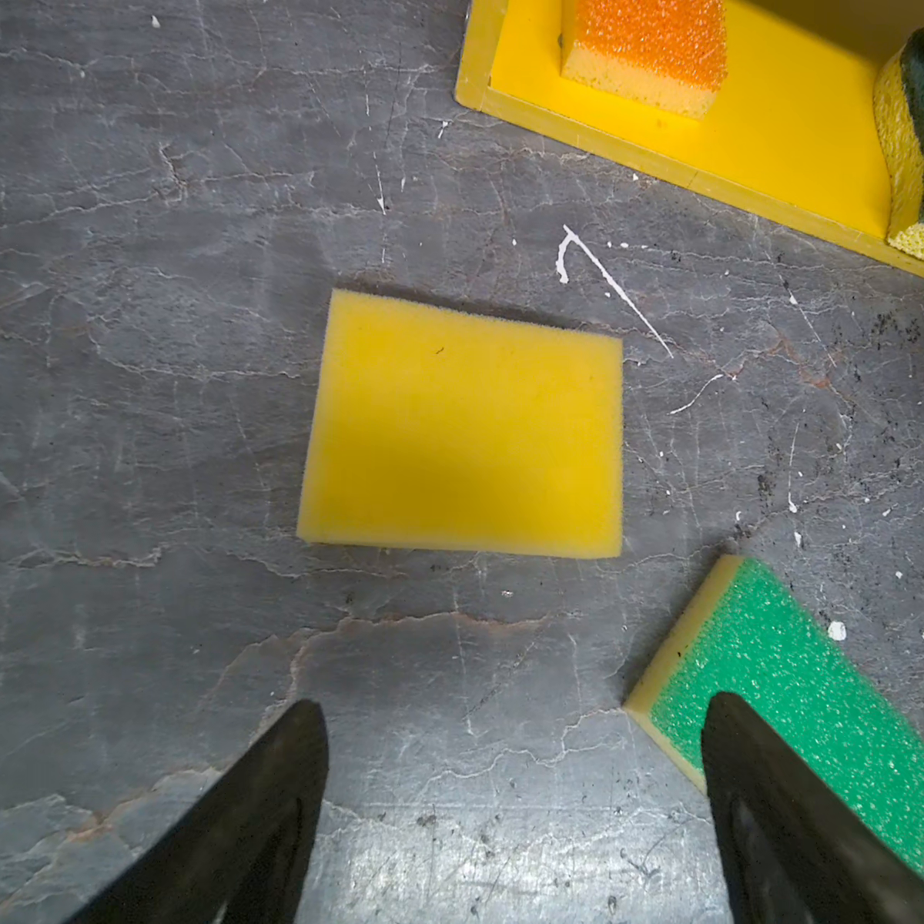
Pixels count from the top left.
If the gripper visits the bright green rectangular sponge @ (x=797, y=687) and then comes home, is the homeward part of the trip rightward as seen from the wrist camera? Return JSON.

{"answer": "no"}

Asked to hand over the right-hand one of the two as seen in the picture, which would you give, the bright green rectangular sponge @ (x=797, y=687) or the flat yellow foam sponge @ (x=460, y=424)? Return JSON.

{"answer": "the bright green rectangular sponge"}

